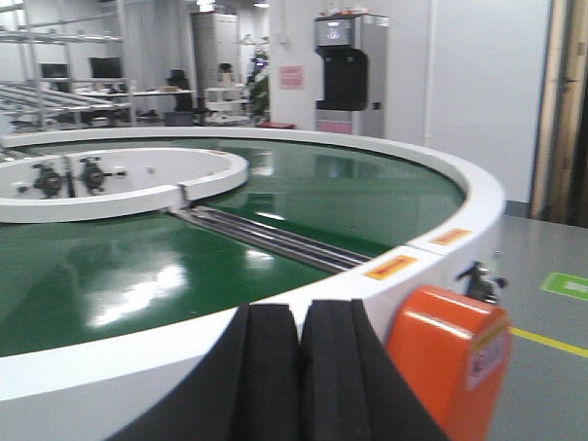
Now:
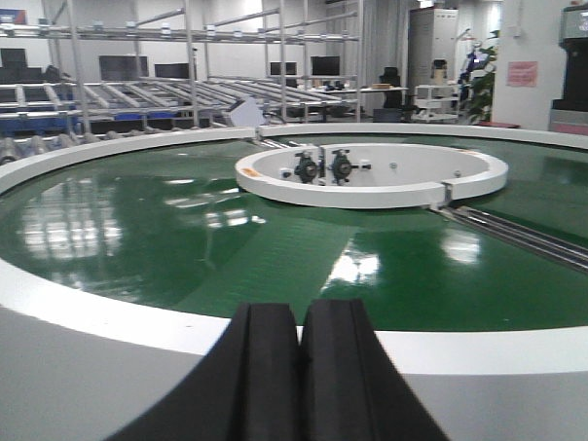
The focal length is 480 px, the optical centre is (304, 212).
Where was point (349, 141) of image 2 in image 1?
[105, 148]
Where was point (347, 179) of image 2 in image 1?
[101, 188]
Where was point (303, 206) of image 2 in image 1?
[22, 225]
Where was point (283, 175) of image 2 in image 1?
[18, 191]
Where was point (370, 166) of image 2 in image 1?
[125, 173]
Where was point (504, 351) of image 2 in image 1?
[151, 347]
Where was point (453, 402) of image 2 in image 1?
[93, 410]
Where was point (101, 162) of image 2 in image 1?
out of view
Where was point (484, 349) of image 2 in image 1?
[132, 349]
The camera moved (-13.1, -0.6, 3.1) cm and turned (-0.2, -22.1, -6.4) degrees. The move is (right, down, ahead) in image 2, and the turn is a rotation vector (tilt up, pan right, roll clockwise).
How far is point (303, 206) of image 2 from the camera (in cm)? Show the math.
In image 1: (22, 225)
Lens distortion: small
With the camera's turn undone = (22, 225) rotated by (0.2, 22.1, 6.4) degrees = (234, 204)
Shift in x = 234 − 303 = -69 px
Pixels from centre = 234 − 304 = -70 px
Depth = (focal length × move right − pixels from centre × move ahead) ÷ shift = (480 × (-13.1) − (-70) × 3.1) ÷ (-69) = (-6288 − (-217)) ÷ (-69) = -6071 ÷ (-69) = 88.0 cm
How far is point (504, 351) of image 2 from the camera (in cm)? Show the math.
In image 1: (151, 347)
Lens distortion: small
With the camera's turn undone = (151, 347) rotated by (0.2, 22.1, 6.4) degrees = (328, 332)
Shift in x = 328 − 504 = -176 px
Pixels from centre = 328 − 304 = 24 px
Depth = (focal length × move right − pixels from centre × move ahead) ÷ shift = (480 × (-13.1) − 24 × 3.1) ÷ (-176) = (-6288 − 74.4) ÷ (-176) = -6362.4 ÷ (-176) = 36.1 cm
